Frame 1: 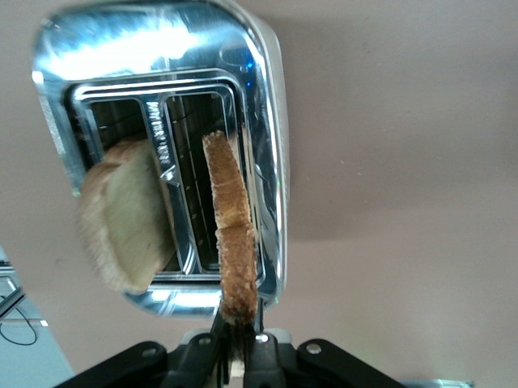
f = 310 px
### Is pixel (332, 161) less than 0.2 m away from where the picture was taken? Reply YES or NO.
NO.

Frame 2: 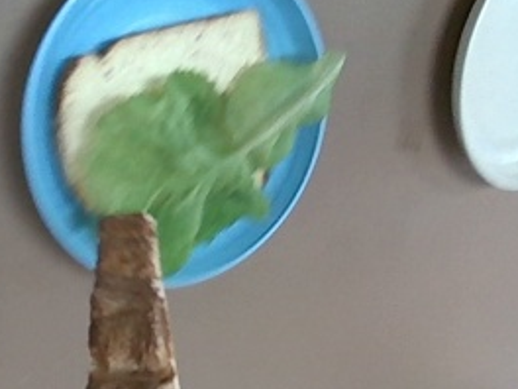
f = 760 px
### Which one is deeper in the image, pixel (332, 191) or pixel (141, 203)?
Pixel (332, 191).

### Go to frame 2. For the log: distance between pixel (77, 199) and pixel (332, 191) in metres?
0.205 m.

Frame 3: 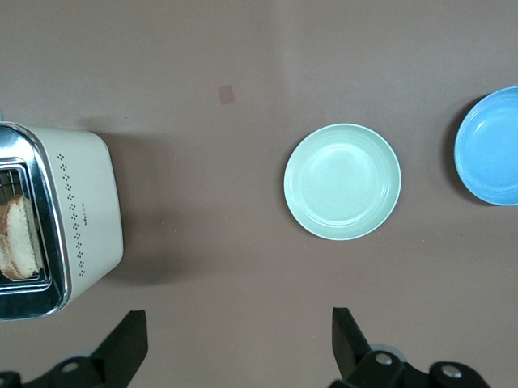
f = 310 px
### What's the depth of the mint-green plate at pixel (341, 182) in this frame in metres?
0.547 m.

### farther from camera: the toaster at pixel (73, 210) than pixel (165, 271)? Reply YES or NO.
NO.

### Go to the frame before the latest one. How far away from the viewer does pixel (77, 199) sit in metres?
0.437 m.

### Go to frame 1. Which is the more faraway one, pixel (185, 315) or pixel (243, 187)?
Pixel (185, 315).

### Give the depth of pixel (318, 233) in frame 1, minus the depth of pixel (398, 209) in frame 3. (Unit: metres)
-0.120 m.

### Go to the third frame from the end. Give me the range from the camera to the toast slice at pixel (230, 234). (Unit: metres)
0.115 m.

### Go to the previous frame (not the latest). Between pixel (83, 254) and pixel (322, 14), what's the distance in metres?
0.223 m.

